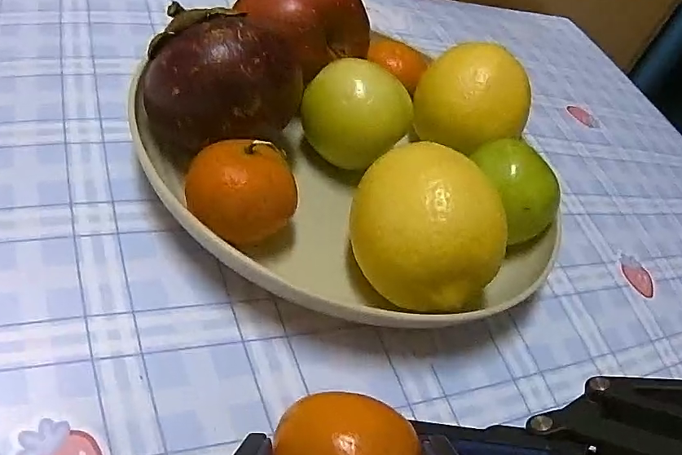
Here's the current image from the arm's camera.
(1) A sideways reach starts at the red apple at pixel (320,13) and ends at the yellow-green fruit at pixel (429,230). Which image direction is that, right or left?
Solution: right
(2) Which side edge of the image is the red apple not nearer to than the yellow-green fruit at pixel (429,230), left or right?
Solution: right
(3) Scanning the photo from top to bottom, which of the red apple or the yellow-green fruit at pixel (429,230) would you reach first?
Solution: the red apple
